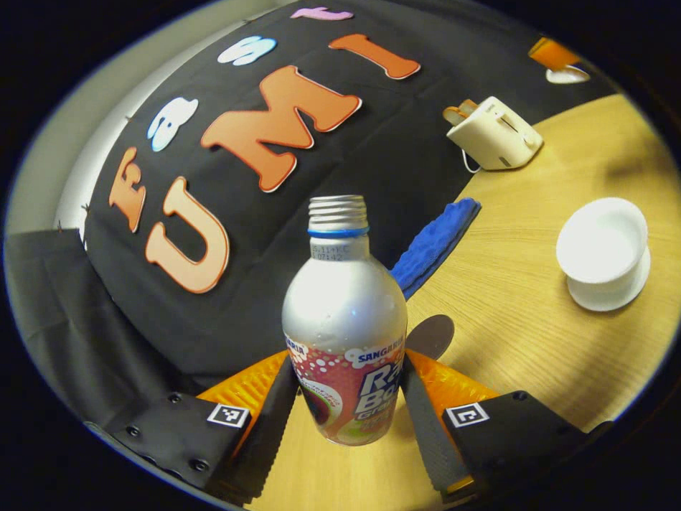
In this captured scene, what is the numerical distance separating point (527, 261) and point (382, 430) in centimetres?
24.2

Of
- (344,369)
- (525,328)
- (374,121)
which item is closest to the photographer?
(344,369)

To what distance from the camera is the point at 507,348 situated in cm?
14.7

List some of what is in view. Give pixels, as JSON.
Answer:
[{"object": "tilted silver metal water bottle", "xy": [346, 320]}, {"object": "open white teacup", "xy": [602, 244]}]

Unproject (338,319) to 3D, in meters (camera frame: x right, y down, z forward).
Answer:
(-0.001, 0.028, 0.084)

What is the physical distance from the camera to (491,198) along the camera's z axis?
37.3cm

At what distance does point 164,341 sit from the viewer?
51.8 centimetres

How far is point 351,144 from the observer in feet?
1.575

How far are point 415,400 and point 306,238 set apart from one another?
47.0cm

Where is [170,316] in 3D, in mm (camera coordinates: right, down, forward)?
(-518, 209, 534)

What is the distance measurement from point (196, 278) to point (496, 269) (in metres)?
0.650

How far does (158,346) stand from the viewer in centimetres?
51.1

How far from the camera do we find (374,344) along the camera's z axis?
0.085m

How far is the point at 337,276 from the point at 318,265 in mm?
10

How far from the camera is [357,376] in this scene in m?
0.087

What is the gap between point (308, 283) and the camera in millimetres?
94

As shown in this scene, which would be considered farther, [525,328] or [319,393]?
[525,328]

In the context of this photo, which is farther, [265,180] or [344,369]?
[265,180]
